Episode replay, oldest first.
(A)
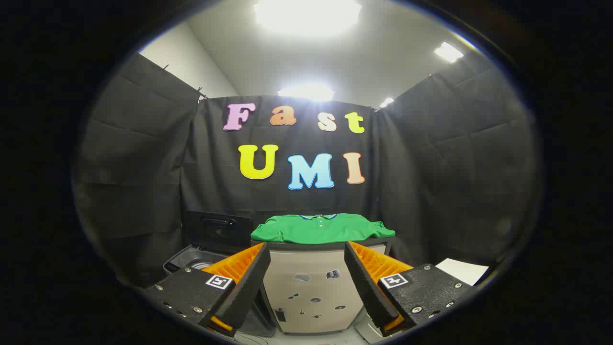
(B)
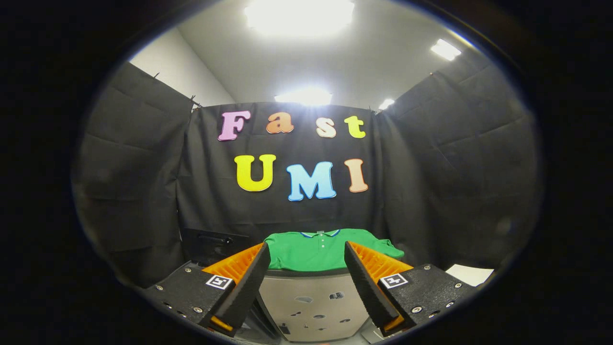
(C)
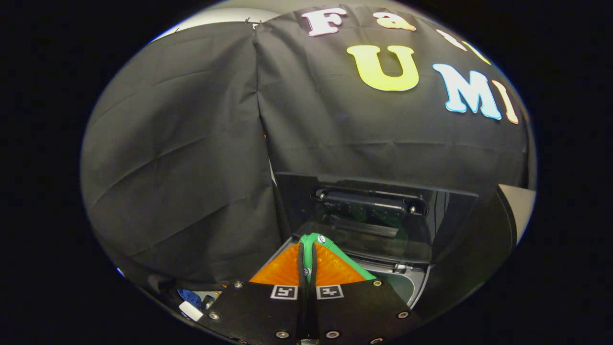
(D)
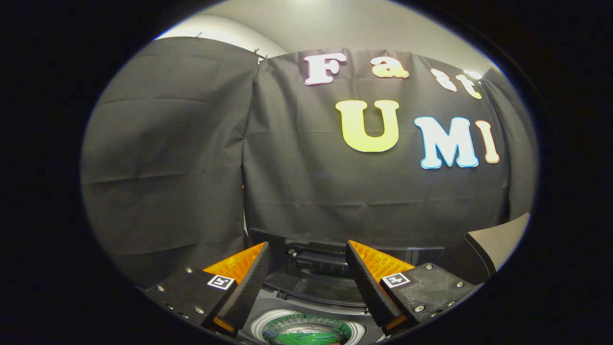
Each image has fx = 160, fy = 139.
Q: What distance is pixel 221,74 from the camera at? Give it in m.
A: 0.59 m
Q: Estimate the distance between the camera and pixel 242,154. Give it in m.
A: 0.73 m
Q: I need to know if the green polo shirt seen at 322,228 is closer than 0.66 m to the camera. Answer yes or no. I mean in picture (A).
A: yes
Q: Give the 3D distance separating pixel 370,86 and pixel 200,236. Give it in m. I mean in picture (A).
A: 3.23 m
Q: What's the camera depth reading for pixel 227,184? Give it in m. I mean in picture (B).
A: 1.07 m
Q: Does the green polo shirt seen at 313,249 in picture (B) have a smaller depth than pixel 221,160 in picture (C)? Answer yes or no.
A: yes
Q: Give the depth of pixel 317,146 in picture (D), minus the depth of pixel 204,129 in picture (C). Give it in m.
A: 0.22 m
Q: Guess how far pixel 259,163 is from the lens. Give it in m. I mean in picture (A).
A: 1.20 m
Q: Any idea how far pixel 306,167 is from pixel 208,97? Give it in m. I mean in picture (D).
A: 0.67 m
